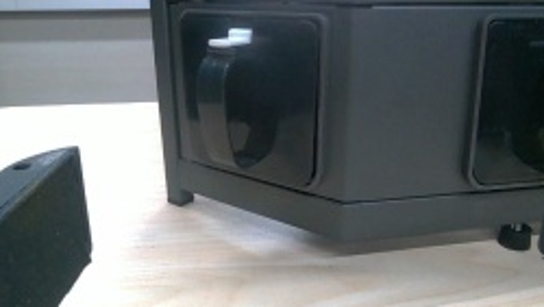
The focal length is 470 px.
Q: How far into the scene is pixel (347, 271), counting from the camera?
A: 20.5 centimetres
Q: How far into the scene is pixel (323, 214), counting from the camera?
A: 20.4 centimetres
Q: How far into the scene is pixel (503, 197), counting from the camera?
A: 21.6 centimetres
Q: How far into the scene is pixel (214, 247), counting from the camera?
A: 22.4 centimetres
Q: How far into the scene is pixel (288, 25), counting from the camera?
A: 18.9 centimetres
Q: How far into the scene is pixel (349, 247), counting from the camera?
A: 22.4 centimetres
